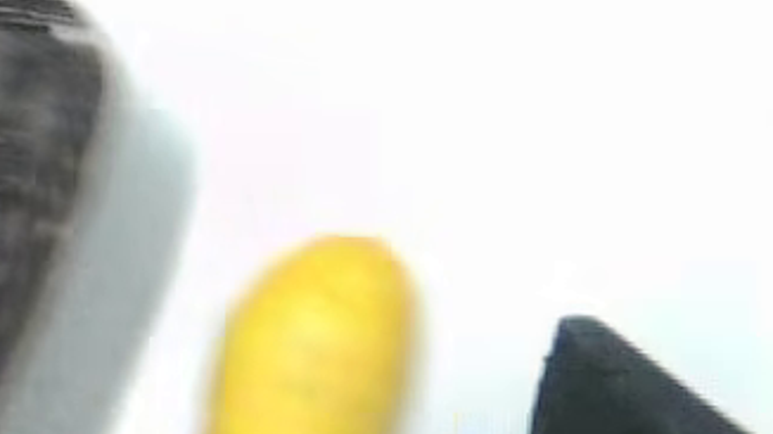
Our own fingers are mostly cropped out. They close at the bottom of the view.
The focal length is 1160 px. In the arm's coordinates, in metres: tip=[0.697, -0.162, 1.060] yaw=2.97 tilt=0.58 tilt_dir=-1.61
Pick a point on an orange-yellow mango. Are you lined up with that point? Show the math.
Orange-yellow mango: pixel (302, 409)
Where the gripper would land: (272, 376)
Offset right in the image ≈ 0.009 m
Offset up in the image ≈ -0.010 m
Image right, in the arm's axes = (cos(yaw), sin(yaw)) = (cos(2.97), sin(2.97)) = (-0.985, 0.171)
Image up, in the arm's axes = (-sin(yaw), cos(yaw)) = (-0.171, -0.985)
Move = offset right * image right + offset up * image up = 0.009 * (-0.985, 0.171) + (-0.010) * (-0.171, -0.985) = (-0.007, 0.011) m
Target = tip + move = (0.697, -0.162) + (-0.007, 0.011) = (0.690, -0.151) m
Distance to move = sqrt((-0.007)^2 + 0.011^2) = 0.013 m
Lined up (within 0.02 m)? 0.013 < 0.02, so yes
